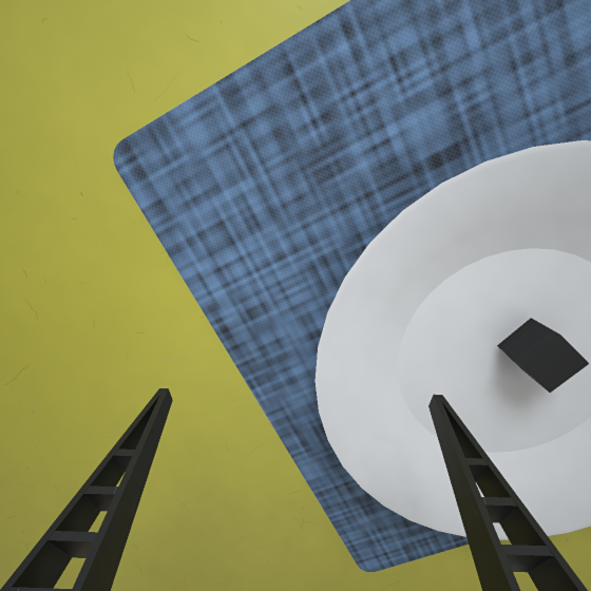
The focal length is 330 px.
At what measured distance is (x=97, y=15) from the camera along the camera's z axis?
147mm

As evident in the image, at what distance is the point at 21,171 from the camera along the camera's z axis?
168 millimetres

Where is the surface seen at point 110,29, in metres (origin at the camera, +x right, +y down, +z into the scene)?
(-0.083, -0.119, 0.148)

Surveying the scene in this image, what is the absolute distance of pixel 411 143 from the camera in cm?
15.7

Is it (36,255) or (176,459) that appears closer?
(36,255)

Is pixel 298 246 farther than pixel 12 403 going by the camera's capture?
No

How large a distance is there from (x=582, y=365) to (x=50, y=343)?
28.4cm

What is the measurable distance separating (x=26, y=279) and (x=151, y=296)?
7.0 centimetres

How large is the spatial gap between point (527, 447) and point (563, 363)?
0.073m

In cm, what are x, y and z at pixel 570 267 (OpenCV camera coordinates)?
(13.8, -1.4, 16.7)

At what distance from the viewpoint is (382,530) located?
230 mm

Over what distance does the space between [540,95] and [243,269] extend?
160 mm

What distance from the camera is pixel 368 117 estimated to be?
0.506ft

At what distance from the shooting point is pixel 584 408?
19.1cm

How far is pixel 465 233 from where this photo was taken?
158mm

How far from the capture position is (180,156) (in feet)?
0.533
